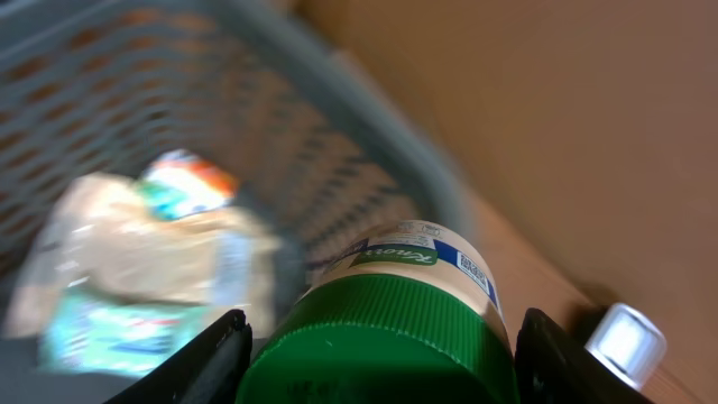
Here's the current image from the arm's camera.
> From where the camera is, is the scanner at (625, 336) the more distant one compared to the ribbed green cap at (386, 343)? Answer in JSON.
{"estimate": true}
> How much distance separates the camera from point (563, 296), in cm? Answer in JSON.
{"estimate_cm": 63.8}
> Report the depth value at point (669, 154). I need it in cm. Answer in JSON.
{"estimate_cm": 42.2}
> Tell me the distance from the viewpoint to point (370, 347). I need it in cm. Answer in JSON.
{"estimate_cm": 6.8}
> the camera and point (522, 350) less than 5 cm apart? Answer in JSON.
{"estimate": false}
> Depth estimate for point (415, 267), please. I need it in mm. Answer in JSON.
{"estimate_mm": 86}
